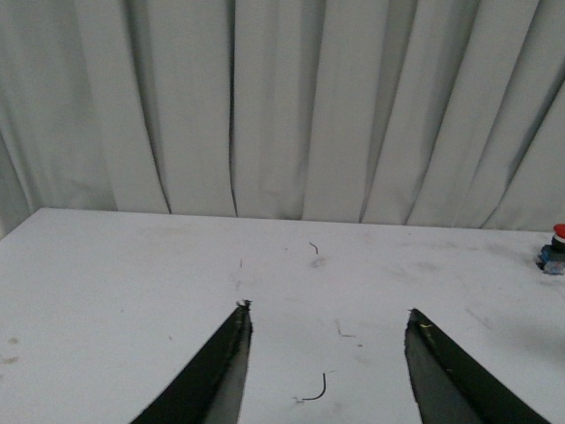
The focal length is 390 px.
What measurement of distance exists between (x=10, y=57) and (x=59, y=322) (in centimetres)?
38.4

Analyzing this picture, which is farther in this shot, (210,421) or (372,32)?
(372,32)

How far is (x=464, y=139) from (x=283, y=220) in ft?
1.076

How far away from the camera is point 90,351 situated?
442mm

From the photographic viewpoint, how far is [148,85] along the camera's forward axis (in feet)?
1.915

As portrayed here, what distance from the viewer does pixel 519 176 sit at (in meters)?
0.628

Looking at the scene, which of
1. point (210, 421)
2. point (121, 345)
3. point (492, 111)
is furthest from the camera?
point (492, 111)

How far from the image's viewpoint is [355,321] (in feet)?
1.631

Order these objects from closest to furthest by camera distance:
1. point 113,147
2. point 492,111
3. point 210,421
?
point 210,421 < point 492,111 < point 113,147

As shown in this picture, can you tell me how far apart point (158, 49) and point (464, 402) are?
0.576 m

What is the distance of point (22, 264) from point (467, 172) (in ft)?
2.318

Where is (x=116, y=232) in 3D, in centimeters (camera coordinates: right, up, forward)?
(-28.3, -3.6, 65.9)

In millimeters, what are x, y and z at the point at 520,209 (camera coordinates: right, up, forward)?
(424, 4, 674)

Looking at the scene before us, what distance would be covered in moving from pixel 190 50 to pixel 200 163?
0.174m

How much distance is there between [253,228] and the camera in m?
0.682

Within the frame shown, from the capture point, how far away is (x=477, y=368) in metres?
0.075

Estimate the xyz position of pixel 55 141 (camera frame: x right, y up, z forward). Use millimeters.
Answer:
(-371, 115, 637)

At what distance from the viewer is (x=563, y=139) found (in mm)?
583

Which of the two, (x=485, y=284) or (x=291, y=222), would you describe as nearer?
(x=485, y=284)

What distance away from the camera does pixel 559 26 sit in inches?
19.80

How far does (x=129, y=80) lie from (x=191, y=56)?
10.1cm

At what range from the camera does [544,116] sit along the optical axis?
0.575 m

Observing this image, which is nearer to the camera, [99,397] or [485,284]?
[99,397]
